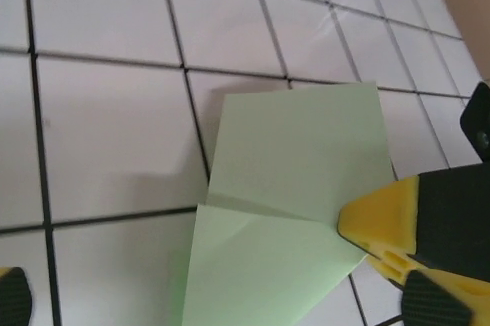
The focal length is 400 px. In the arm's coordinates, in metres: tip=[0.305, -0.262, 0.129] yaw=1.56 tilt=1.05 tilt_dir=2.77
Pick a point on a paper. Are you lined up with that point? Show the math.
Paper: pixel (302, 151)
Going straight down, the gripper lands at: (79, 317)
Offset right in the picture ≈ 0.098 m
Offset up in the picture ≈ 0.088 m
Picture right, in the arm's axes = (cos(yaw), sin(yaw)) = (cos(1.56), sin(1.56)) = (0.011, 1.000)
Picture up, in the arm's axes = (-sin(yaw), cos(yaw)) = (-1.000, 0.011)
Move = offset right * picture right + offset up * picture up = 0.098 * (0.011, 1.000) + 0.088 * (-1.000, 0.011) = (-0.087, 0.099) m
Target = tip + move = (0.305, -0.262) + (-0.087, 0.099) = (0.218, -0.163) m
Distance to move = sqrt((-0.087)^2 + 0.099^2) = 0.132 m
Lined up (within 0.02 m)? 0.132 >= 0.02, so no
